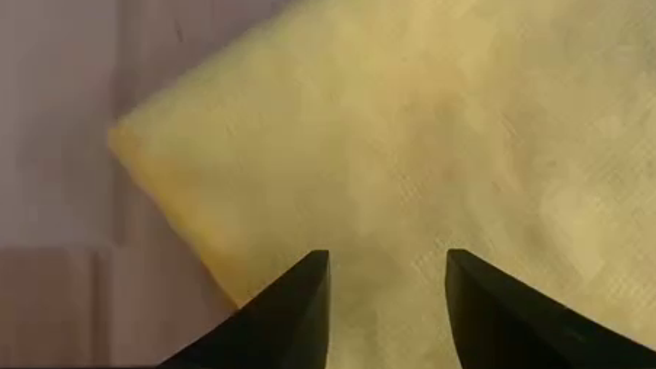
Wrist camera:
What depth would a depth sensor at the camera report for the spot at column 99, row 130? 124 mm
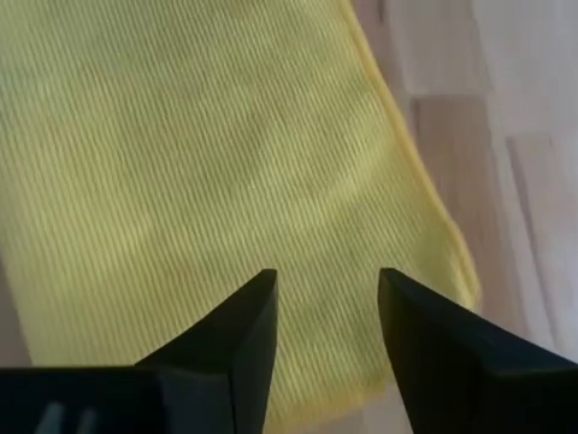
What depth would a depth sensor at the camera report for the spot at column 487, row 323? 71 mm
